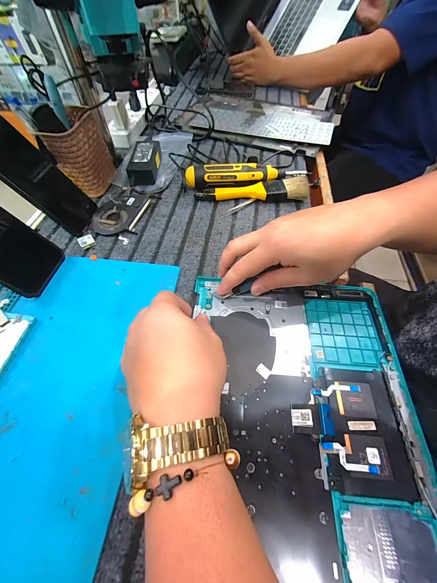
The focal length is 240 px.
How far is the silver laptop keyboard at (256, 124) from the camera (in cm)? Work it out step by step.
Edges: (185, 112), (331, 136)
Real span parallel to the image plane: about 36.1 cm
Apparent span = sqrt((331 - 185)^2 + (136 - 112)^2) = 148 px
Depth = focal length * real span / apparent span = 240 * 36.1 / 148 = 58.5 cm
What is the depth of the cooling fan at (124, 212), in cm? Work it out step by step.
Edges: (91, 228), (151, 196)
Real span parallel to the image plane: about 11.3 cm
Apparent span = sqrt((151 - 91)^2 + (228 - 196)^2) = 68 px
Depth = focal length * real span / apparent span = 240 * 11.3 / 68 = 39.9 cm
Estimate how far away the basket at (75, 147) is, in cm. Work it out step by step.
Edges: (65, 107), (113, 177)
Real span parallel to the image plane: about 14.4 cm
Apparent span = sqrt((113 - 65)^2 + (177 - 107)^2) = 85 px
Depth = focal length * real span / apparent span = 240 * 14.4 / 85 = 40.7 cm
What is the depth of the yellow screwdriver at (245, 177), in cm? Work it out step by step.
Edges: (185, 182), (306, 171)
Real span parallel to the image plane: about 21.6 cm
Apparent span = sqrt((306 - 185)^2 + (182 - 171)^2) = 121 px
Depth = focal length * real span / apparent span = 240 * 21.6 / 121 = 42.8 cm
